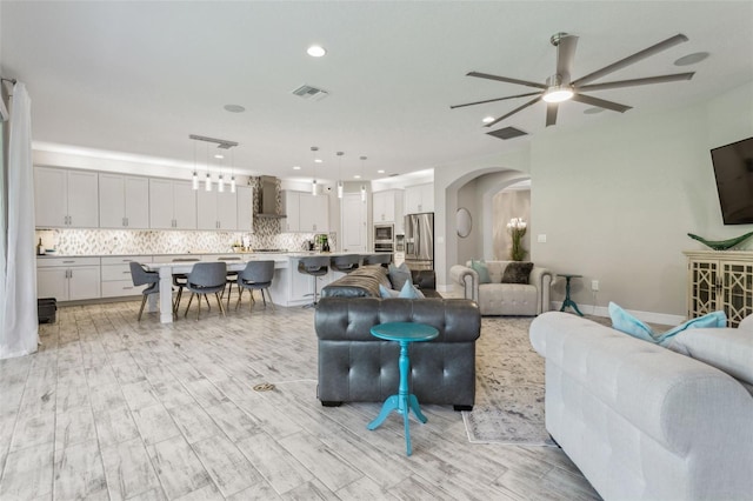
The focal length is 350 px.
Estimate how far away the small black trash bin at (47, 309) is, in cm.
488.3
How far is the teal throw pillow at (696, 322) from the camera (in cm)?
146.2
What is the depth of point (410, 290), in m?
2.609
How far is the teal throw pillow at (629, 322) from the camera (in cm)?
156.9
